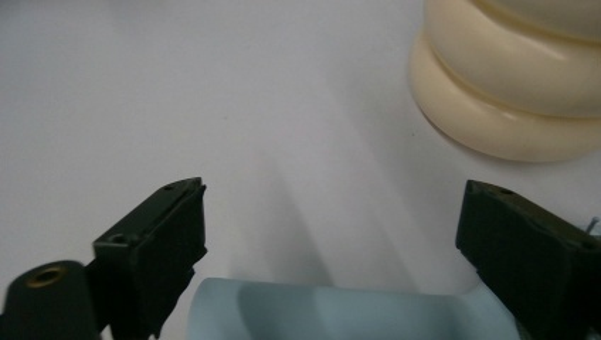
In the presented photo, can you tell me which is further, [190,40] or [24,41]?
[24,41]

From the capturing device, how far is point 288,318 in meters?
0.11

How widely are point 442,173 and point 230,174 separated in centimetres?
10.6

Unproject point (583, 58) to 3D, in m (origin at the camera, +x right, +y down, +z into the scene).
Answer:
(0.088, -0.035, 0.094)

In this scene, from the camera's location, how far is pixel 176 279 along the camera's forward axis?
0.243 ft

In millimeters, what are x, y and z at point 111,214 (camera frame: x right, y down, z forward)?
(-97, 22, 158)

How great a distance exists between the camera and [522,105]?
0.377 feet

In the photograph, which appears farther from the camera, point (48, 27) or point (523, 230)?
point (48, 27)

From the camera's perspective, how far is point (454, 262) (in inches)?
5.09

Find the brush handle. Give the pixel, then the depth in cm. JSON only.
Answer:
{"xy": [339, 310], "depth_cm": 10.9}

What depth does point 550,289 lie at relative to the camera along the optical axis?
0.203 feet

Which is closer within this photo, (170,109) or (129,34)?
(170,109)

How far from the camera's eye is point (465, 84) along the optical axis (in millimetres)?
126

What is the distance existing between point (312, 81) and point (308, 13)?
2.51 inches

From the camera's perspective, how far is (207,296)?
0.12m

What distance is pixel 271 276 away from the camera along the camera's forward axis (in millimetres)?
135

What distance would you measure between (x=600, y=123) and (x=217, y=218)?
0.16 meters
